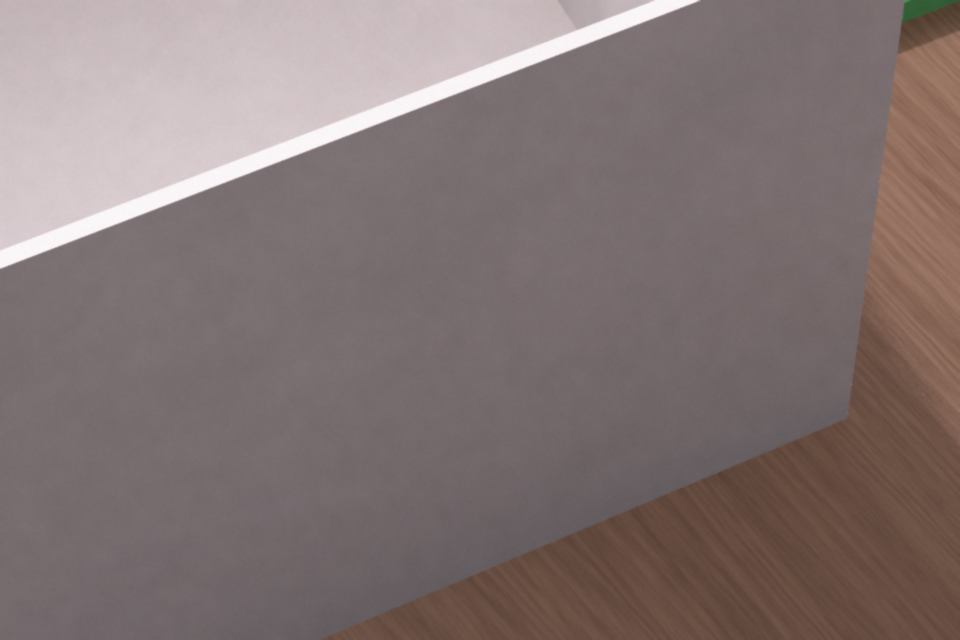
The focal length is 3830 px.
Measure the straight-line distance from the surface at 750,13 to the surface at 17,499. Use millimeters.
=> 219 millimeters
Measure the straight-line distance from the surface at 528,379 to the surface at 375,100. Use millimeters.
=> 190 millimeters
Measure the straight-line distance from the surface at 685,479 to the surface at 222,158. Use millimeters.
=> 182 millimeters
What is the distance between the camera and the surface at 17,499? Use millimeters.
=> 959 millimeters
Let me know the depth of the surface at 528,379. Use millimeters.
=> 1028 millimeters
Tell me the distance from the viewpoint to the surface at 750,13. Use millimeters.
=> 946 millimeters
